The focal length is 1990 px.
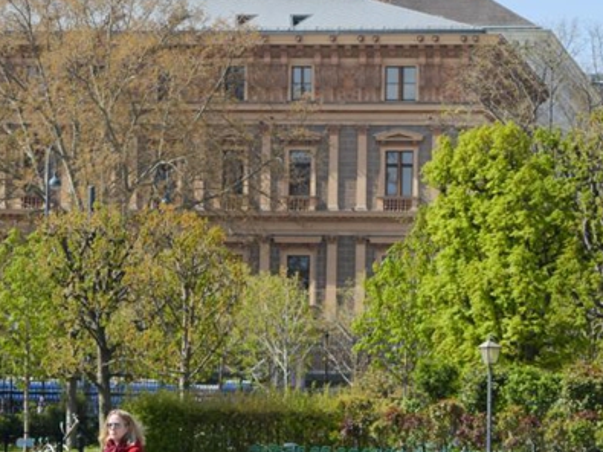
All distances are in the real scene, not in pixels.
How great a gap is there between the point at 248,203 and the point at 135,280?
23.2 m

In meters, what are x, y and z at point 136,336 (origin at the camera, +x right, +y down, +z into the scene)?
(-3.84, 2.58, 46.31)

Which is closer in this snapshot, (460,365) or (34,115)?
(460,365)

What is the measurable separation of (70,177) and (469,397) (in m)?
19.5

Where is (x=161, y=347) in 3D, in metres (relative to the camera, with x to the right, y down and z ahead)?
(-3.30, 2.85, 46.74)

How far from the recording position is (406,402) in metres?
45.9

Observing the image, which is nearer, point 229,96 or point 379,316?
point 379,316

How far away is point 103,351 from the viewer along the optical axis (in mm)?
44457

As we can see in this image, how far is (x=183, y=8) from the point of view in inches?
2470

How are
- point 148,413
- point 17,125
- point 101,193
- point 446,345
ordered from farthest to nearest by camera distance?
1. point 17,125
2. point 101,193
3. point 446,345
4. point 148,413

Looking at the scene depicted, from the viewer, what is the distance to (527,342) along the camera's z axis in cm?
5060

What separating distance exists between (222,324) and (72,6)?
1497 cm

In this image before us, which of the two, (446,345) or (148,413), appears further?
(446,345)

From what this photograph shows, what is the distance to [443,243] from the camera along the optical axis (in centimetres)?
5335

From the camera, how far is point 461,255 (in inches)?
2074

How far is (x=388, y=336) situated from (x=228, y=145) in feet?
42.9

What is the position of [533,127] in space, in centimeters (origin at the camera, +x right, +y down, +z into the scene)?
(708, -301, 6087)

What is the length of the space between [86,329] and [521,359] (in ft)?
38.9

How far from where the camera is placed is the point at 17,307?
6017 cm

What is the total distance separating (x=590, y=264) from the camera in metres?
50.0

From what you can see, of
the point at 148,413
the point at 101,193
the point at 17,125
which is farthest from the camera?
the point at 17,125

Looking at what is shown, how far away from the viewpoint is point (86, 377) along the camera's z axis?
4841 centimetres

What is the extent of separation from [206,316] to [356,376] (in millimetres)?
18486
